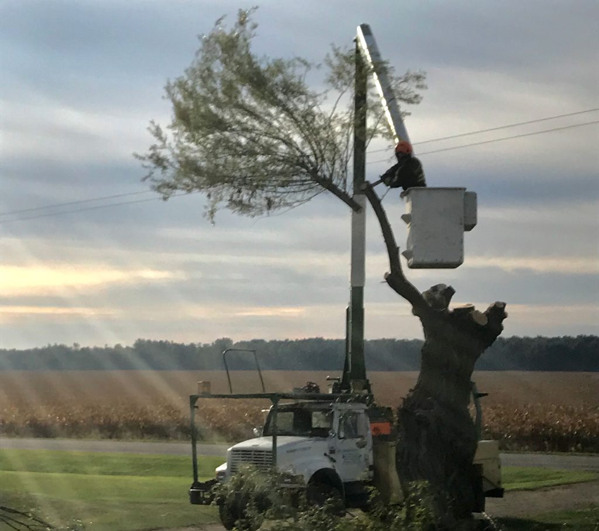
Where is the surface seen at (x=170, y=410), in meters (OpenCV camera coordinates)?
(-6.40, 7.17, 47.12)

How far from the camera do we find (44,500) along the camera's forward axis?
1753 cm

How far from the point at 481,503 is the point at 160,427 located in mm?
30240

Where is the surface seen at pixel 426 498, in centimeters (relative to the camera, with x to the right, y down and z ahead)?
(140, 257, 1046)

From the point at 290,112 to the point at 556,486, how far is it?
10.7 meters

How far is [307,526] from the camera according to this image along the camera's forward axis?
9.68 m

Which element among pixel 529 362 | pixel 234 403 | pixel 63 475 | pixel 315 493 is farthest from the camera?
pixel 529 362

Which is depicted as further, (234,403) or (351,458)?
(234,403)

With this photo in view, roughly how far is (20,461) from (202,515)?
15231 mm

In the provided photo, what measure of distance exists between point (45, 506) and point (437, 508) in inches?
325

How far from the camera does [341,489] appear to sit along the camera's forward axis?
14555mm

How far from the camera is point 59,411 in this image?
50781 mm

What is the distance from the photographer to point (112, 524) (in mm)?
15461

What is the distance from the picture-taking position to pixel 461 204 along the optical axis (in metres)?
9.74

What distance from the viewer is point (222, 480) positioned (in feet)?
49.1

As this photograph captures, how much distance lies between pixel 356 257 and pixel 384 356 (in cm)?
6284

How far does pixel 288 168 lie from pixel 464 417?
4.49m

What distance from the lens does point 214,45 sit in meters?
15.0

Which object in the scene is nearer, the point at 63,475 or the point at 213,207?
the point at 213,207

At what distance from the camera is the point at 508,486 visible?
20.5 m

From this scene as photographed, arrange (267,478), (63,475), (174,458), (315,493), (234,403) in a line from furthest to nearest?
1. (234,403)
2. (174,458)
3. (63,475)
4. (315,493)
5. (267,478)

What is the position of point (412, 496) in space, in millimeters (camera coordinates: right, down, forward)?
(1252, 2549, 10500)

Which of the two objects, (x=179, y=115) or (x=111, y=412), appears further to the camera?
(x=111, y=412)
